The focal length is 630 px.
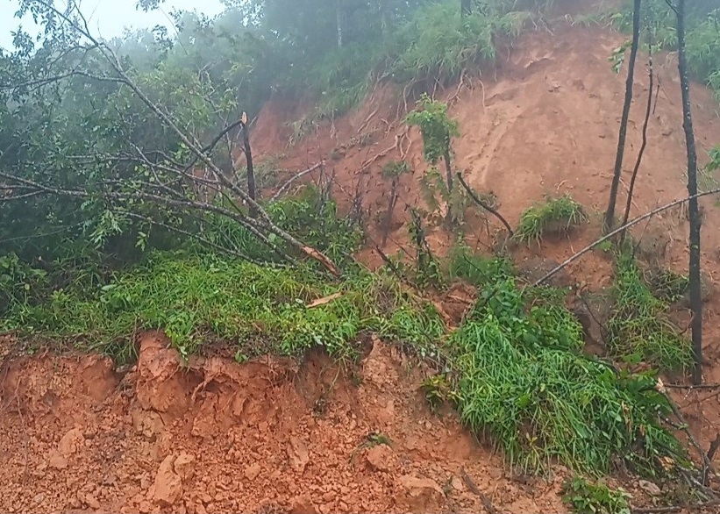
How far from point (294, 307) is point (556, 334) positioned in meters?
2.09

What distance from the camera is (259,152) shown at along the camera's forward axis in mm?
10978

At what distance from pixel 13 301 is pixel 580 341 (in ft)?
14.8

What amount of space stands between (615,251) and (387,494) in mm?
3837

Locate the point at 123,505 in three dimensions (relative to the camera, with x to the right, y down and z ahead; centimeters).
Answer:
(-141, 148, 374)

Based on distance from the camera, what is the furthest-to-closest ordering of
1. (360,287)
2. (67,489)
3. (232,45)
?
(232,45) → (360,287) → (67,489)

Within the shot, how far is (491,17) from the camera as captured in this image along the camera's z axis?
989cm

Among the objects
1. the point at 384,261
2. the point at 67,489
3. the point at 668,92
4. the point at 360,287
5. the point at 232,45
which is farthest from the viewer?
the point at 232,45

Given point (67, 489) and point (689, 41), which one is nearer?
point (67, 489)

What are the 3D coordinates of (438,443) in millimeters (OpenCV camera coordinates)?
(515, 1215, 4101)

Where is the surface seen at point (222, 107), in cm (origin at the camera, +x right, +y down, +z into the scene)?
(-190, -207, 870)

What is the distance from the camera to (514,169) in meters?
7.98

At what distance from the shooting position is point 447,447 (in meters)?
4.09

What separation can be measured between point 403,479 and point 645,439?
172cm

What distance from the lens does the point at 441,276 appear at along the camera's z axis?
5672mm

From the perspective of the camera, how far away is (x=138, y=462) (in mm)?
3929

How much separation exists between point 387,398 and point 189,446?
4.30 ft

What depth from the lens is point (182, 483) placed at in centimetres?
378

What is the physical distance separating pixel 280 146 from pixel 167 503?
26.0ft

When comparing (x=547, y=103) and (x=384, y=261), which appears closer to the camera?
(x=384, y=261)

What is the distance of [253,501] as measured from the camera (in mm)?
3751

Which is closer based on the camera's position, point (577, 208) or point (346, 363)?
point (346, 363)

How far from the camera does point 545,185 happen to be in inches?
301
